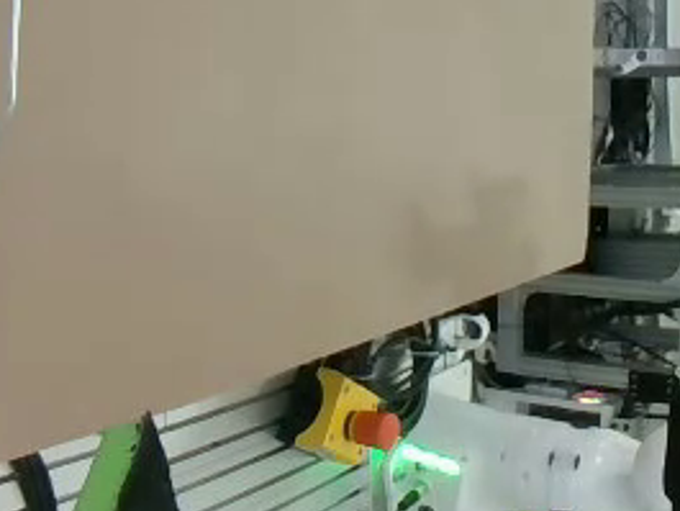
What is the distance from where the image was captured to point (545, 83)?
1025mm

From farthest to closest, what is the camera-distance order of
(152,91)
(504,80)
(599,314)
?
(599,314) → (504,80) → (152,91)

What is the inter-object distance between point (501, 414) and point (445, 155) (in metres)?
0.36

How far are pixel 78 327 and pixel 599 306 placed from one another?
2846 mm

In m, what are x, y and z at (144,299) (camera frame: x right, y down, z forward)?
(-0.117, 0.027, 0.547)

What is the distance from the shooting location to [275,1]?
618mm

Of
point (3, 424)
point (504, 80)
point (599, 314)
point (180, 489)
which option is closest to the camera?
point (3, 424)

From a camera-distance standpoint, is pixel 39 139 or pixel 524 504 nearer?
pixel 39 139

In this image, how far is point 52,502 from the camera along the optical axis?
26.17 inches

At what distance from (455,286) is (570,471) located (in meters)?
0.25

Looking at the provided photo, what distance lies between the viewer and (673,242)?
9.906ft

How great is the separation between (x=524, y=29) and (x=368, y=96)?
12.64 inches

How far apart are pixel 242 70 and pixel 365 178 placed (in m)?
0.17

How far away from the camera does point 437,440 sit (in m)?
1.05

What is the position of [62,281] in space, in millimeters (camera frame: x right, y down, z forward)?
(-152, 16, 493)

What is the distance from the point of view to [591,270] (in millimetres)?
3107

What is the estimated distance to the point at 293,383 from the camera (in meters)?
0.92

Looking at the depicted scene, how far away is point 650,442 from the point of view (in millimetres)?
933

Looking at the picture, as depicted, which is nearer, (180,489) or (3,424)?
(3,424)

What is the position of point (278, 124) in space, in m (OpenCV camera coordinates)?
(-0.043, -0.090, 0.637)

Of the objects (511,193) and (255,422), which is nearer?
(255,422)

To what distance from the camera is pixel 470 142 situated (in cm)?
88.3

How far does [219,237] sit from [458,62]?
0.36 m
